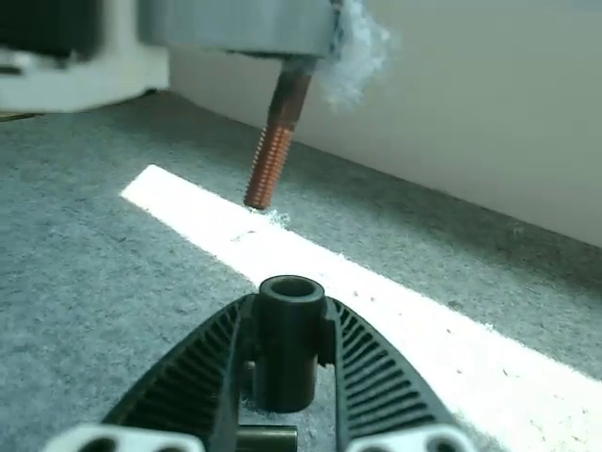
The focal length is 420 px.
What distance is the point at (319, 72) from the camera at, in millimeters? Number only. 125
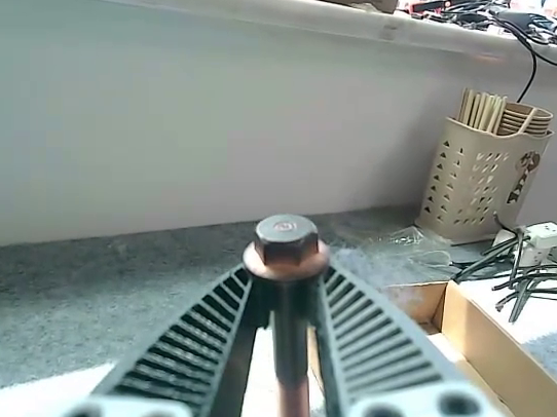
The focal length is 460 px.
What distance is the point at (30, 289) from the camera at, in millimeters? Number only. 408
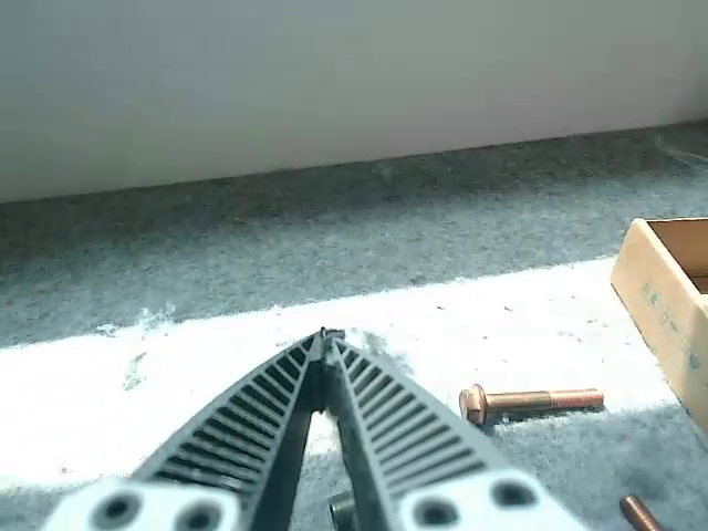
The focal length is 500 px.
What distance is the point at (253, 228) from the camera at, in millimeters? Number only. 398
